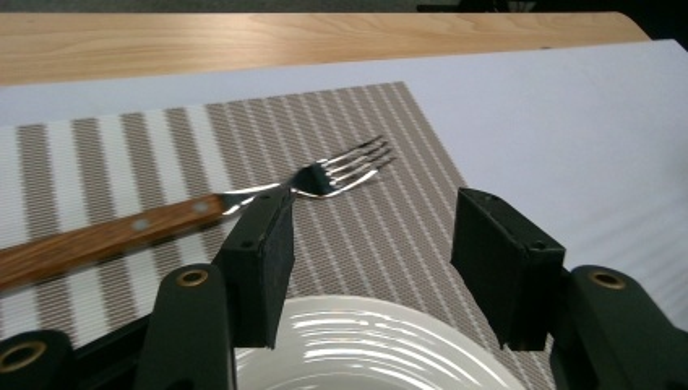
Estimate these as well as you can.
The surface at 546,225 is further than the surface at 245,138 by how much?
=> 42 millimeters
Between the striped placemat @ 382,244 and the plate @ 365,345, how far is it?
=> 62 millimeters
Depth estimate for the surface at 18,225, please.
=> 156 millimeters
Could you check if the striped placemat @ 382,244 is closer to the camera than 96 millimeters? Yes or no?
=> no
